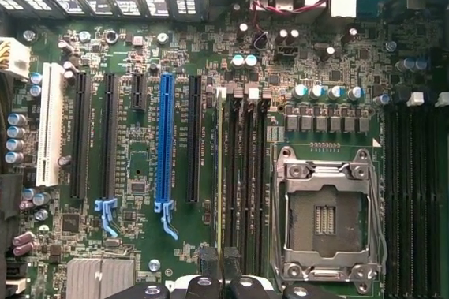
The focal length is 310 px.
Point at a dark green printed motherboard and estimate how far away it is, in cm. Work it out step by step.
Location: (192, 123)
Edges: (50, 171), (414, 161)
Apparent span = √((414 − 50)² + (171 − 161)²) = 364 px
True span ≈ 26.3 cm
Distance from the camera = focal length × true span / apparent span = 310 × 26.3 / 364 = 22.4 cm
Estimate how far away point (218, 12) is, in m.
0.233
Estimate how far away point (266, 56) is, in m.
0.232
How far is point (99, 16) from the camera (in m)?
0.230
